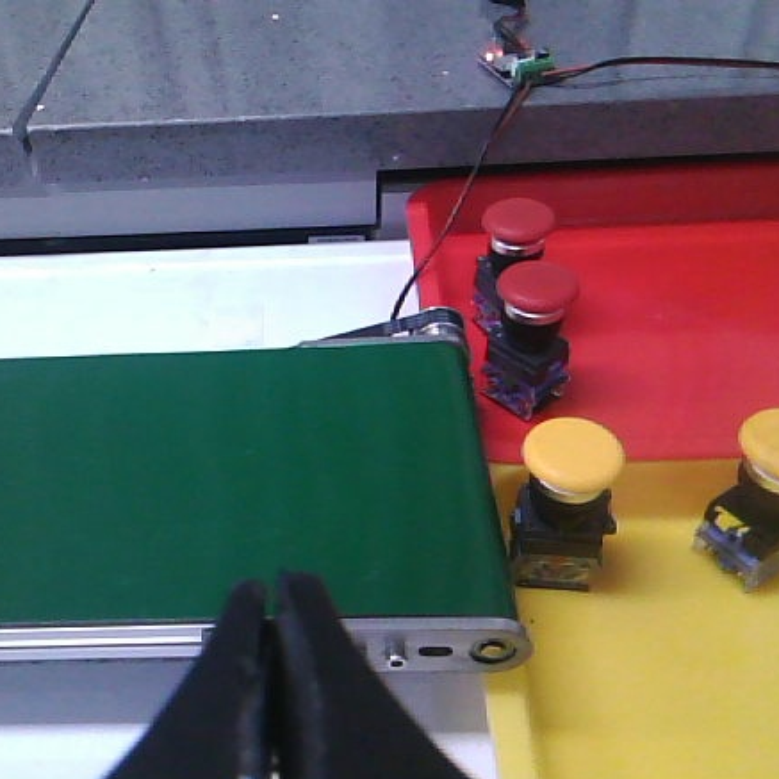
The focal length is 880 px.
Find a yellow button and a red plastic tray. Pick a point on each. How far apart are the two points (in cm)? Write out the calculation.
Yellow button: at (573, 455), depth ≈ 33.9 cm
Red plastic tray: at (705, 321), depth ≈ 50.1 cm
Gap in the image plane ≈ 14.6 cm
Depth gap = 50.1 - 33.9 = 16.2 cm
Straight-line distance = √(gap in the image plane² + depth gap²) = √(14.6² + 16.2²) = 21.8 cm
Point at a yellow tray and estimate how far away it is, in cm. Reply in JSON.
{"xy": [672, 713], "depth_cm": 33.9}
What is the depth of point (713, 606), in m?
0.37
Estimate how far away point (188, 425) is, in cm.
38.1
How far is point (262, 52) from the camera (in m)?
0.60
